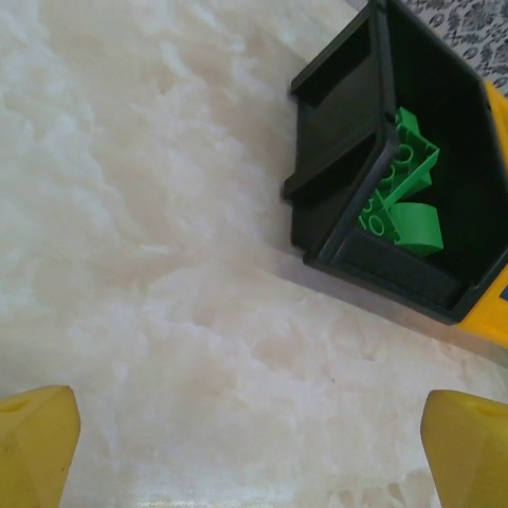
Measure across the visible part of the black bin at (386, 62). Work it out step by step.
Physical span ≈ 17.7 cm
Opposite edges: (296, 78), (500, 271)
Span in the image = √((500 − 296)² + (271 − 78)²) = 281 px
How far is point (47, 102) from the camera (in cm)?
18.4
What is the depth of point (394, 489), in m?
0.218
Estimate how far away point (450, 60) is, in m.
0.286
